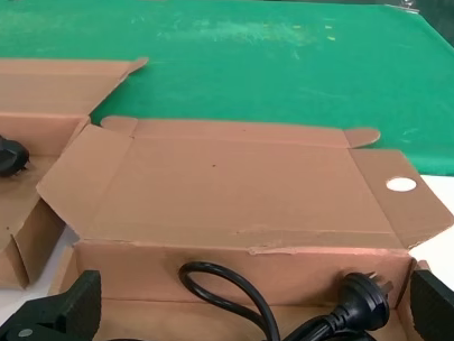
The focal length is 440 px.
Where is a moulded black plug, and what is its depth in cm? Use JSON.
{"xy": [5, 157], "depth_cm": 42.3}
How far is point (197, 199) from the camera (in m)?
0.364
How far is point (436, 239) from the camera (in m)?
0.385
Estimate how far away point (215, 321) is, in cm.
31.3
